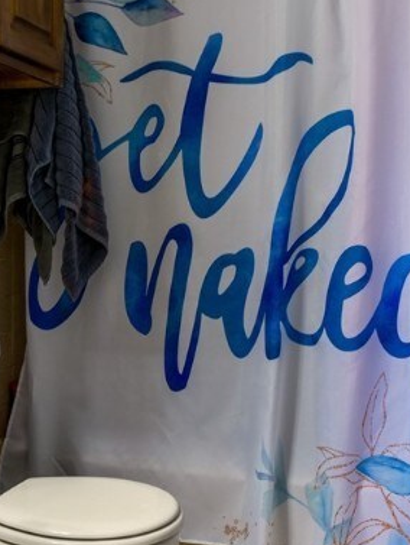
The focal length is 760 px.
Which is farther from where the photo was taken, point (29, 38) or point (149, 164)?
point (149, 164)

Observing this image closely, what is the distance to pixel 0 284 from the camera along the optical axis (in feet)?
7.53

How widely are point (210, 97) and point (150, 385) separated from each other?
2.78ft

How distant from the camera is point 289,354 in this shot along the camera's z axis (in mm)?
2139

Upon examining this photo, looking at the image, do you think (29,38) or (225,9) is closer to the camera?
(29,38)

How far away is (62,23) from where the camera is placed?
1.97 m

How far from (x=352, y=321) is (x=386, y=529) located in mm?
568

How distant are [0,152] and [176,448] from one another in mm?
976

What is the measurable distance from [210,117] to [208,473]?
40.0 inches

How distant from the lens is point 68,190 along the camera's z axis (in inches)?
79.4

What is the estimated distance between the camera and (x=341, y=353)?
2078 millimetres

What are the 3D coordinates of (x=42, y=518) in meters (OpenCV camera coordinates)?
(-0.34, 0.51, 1.59)

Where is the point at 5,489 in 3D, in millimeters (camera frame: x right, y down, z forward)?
(-612, 660, 2313)

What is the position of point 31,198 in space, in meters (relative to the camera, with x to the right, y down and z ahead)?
(-0.46, -0.19, 1.97)

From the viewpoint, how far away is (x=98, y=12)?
2.20 meters

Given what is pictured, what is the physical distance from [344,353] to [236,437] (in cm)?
40

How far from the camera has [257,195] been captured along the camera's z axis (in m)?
2.12

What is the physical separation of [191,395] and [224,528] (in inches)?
15.2

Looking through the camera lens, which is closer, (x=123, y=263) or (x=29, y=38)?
(x=29, y=38)

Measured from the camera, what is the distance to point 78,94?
6.99 feet

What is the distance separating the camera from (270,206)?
2108 mm
